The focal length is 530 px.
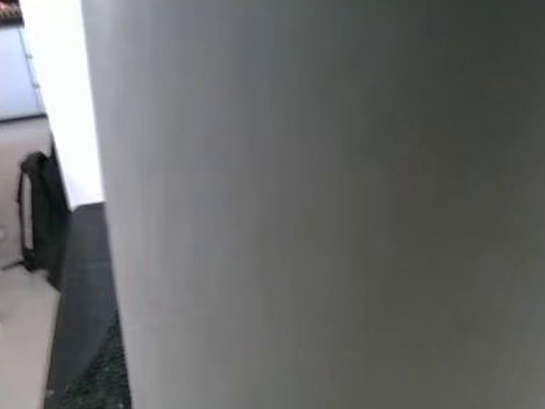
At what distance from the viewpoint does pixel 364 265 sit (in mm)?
51

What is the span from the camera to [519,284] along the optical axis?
0.169ft

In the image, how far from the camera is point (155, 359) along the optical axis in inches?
2.45

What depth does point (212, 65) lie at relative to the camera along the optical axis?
0.048 m

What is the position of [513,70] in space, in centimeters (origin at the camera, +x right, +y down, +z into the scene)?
(1.9, -1.1, 4.5)

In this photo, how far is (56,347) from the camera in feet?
1.302

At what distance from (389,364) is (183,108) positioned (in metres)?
0.033

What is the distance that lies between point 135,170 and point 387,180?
0.027m

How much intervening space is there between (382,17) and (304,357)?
0.034 m

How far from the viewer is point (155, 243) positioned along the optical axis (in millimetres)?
58

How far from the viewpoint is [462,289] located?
5.1 cm

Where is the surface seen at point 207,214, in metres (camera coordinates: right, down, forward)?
(-0.007, 0.001, 0.053)

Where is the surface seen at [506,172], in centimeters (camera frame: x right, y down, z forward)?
(2.0, -0.3, 4.7)

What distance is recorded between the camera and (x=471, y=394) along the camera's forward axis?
0.184ft

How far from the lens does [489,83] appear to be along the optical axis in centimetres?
4.5

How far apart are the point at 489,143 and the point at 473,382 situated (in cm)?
2.6

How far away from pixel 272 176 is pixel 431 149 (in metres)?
0.014

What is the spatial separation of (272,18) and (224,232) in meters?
0.021
